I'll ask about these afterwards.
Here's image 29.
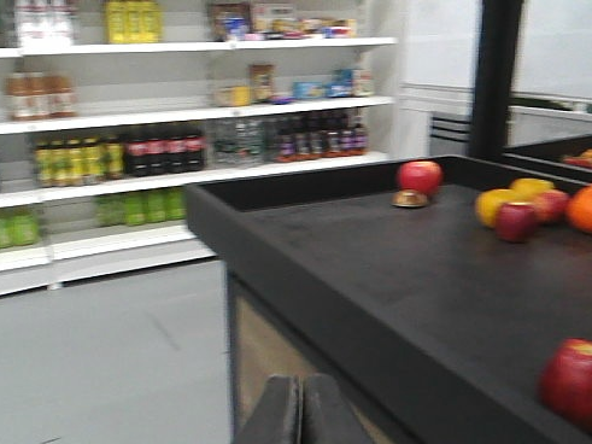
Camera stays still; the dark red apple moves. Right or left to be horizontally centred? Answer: left
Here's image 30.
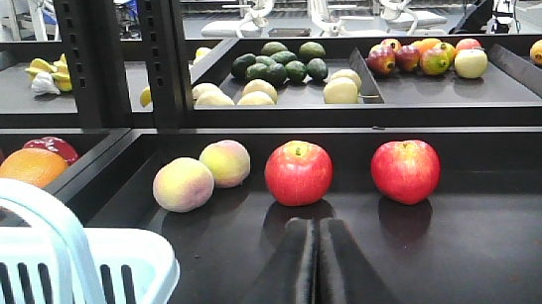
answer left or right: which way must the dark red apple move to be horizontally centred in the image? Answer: left
